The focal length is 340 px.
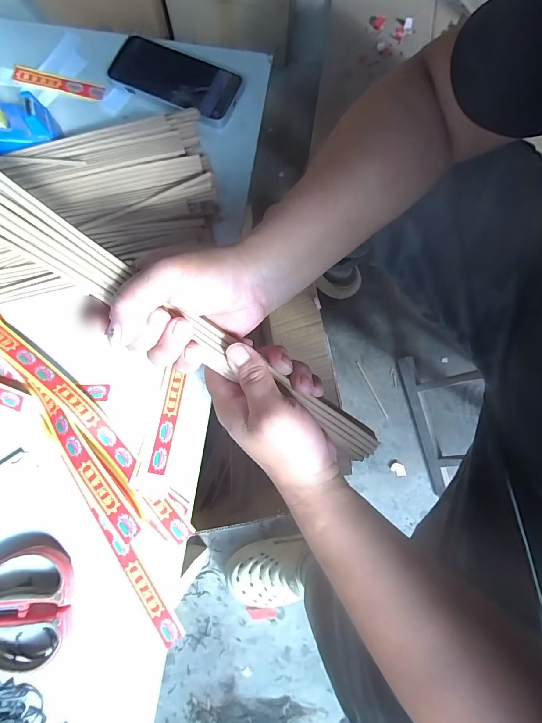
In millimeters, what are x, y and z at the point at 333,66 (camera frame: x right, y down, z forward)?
(179, -838, 969)

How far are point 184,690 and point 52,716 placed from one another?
1.639 feet

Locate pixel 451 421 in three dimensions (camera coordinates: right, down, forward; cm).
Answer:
(41.7, 13.8, 78.5)

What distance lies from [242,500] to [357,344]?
480 mm

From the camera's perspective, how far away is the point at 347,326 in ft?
2.741

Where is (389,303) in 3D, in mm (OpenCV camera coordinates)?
(289, -142, 835)

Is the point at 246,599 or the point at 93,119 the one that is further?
the point at 246,599

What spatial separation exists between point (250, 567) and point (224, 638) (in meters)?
0.169

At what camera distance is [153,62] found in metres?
0.419

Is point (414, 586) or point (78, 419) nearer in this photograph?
point (414, 586)

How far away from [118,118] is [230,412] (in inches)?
16.33

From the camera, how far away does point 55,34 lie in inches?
17.23

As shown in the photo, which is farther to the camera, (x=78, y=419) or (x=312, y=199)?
(x=78, y=419)

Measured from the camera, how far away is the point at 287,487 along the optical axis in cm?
24.4

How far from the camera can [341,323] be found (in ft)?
2.735

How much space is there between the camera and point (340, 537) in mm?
233

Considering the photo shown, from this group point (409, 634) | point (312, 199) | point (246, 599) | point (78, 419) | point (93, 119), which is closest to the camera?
point (409, 634)

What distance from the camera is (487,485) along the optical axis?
0.353 metres

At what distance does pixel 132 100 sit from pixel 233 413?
426 mm

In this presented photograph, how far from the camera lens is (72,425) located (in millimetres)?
332

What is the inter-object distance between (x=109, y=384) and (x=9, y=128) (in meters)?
0.305

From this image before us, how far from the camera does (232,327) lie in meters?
0.267

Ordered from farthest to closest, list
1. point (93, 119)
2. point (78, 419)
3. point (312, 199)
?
1. point (93, 119)
2. point (78, 419)
3. point (312, 199)
